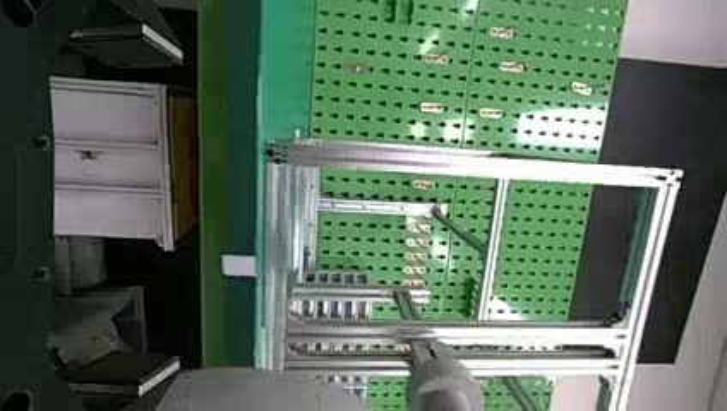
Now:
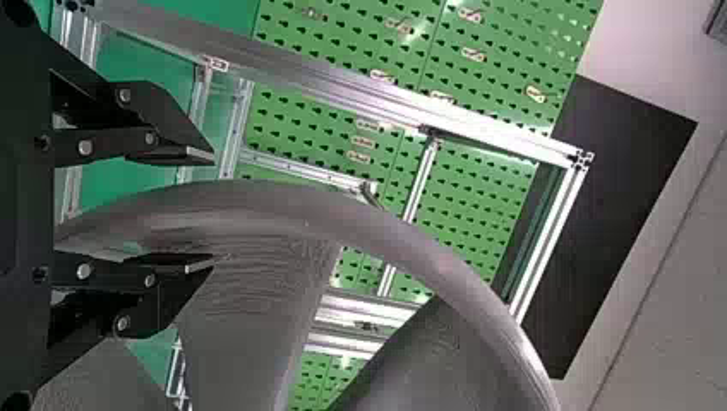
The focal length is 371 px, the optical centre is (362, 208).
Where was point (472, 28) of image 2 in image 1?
[506, 43]
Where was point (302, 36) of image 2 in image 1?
[354, 90]
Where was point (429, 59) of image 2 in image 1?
[471, 81]
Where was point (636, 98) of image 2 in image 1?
[689, 65]
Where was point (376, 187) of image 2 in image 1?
[446, 208]
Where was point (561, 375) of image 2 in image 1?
[671, 359]
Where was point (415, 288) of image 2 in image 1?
[501, 295]
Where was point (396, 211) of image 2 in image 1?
[469, 225]
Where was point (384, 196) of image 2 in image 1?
[455, 214]
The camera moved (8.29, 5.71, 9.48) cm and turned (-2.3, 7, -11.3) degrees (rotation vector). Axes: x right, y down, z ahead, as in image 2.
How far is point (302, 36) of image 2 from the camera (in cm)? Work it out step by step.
In image 1: (354, 90)
Lens distortion: small
Corrected for the turn = (354, 90) rotated by (2.3, -7, 11.3) degrees = (334, 69)
Disparity in y = 69 - 36 = 33 px
Pixels from centre = 69 - 208 = -139 px
Depth = (focal length * move down - pixels from centre * move ahead) / disparity = (371 * 5.71 - (-139) * 9.48) / 33 = (2118.41 - (-1317.72)) / 33 = 3436.13 / 33 = 104.1 cm
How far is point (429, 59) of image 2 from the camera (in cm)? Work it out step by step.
In image 1: (471, 81)
Lens distortion: small
Corrected for the turn = (471, 81) rotated by (2.3, -7, 11.3) degrees = (448, 88)
Disparity in y = 88 - 59 = 29 px
Pixels from centre = 88 - 208 = -120 px
Depth = (focal length * move down - pixels from centre * move ahead) / disparity = (371 * 5.71 - (-120) * 9.48) / 29 = (2118.41 - (-1137.6)) / 29 = 3256.01 / 29 = 112.3 cm
